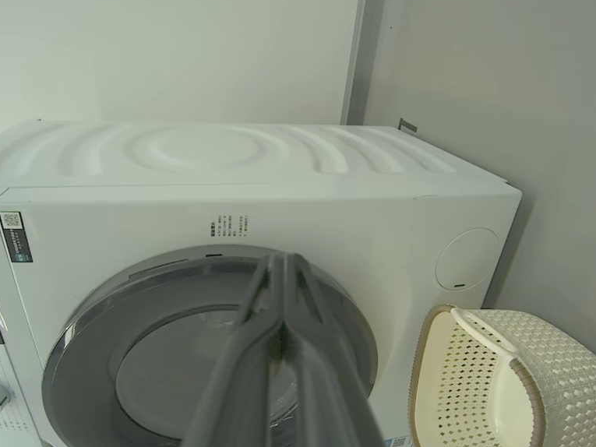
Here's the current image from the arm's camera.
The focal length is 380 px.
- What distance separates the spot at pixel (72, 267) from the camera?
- approximately 0.438 metres
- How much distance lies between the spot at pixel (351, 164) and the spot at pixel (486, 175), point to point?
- approximately 0.206 metres
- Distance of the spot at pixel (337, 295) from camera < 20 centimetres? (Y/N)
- N
